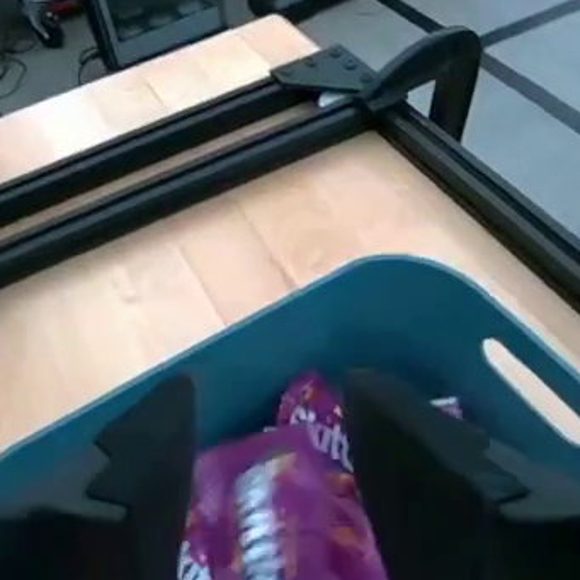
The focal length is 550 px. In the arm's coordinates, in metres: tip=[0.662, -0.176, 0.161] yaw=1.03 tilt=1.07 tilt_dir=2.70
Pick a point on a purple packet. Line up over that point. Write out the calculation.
Purple packet: at (291, 545)
Where the gripper would land: (304, 547)
Offset right in the picture ≈ -0.005 m
Offset up in the picture ≈ 0.002 m
Picture right, in the arm's axes = (cos(yaw), sin(yaw)) = (cos(1.03), sin(1.03)) = (0.515, 0.857)
Picture up, in the arm's axes = (-sin(yaw), cos(yaw)) = (-0.857, 0.515)
Move = offset right × picture right + offset up × picture up = -0.005 × (0.515, 0.857) + 0.002 × (-0.857, 0.515) = (-0.004, -0.003) m
Goal = tip + move = (0.662, -0.176) + (-0.004, -0.003) = (0.658, -0.179) m
Distance to move = √((-0.004)² + (-0.003)²) = 0.005 m
Lined up before moving (within 0.02 m)? 0.005 < 0.02, so yes
